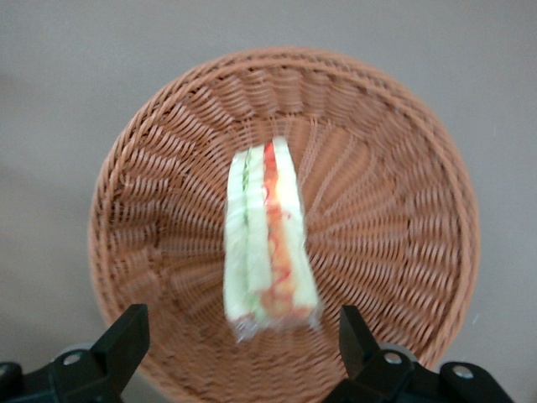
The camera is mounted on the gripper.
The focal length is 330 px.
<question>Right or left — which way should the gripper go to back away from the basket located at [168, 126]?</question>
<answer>right</answer>
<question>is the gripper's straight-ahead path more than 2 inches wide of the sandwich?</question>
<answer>No.</answer>
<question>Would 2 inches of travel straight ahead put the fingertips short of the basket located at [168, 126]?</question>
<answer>Yes.</answer>
